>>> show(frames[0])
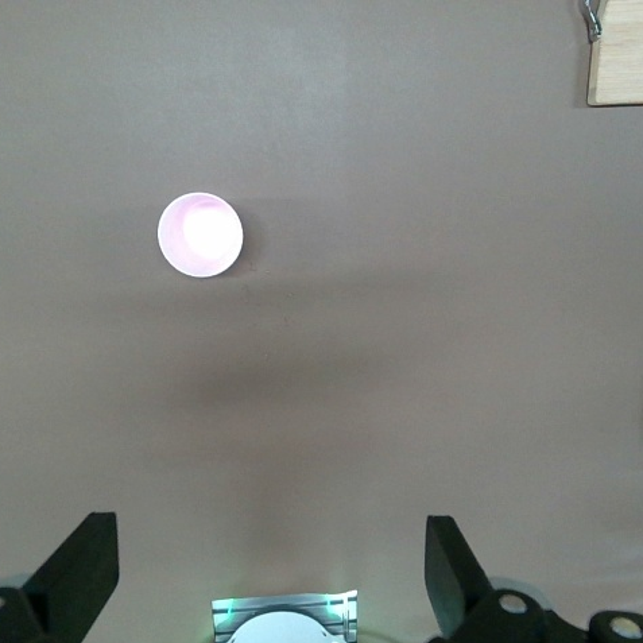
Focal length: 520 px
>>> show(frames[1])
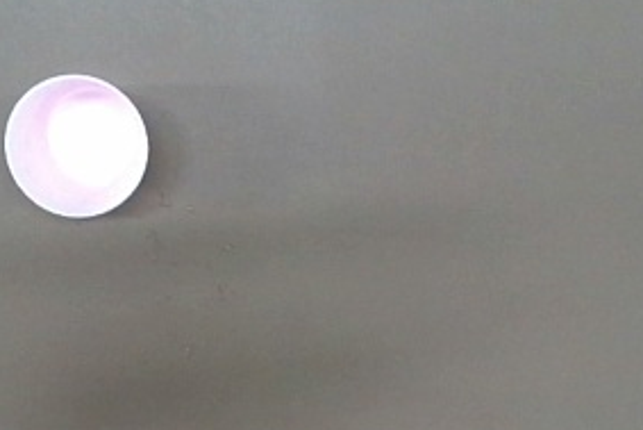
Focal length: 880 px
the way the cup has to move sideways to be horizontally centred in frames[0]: right.
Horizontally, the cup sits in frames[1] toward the left.
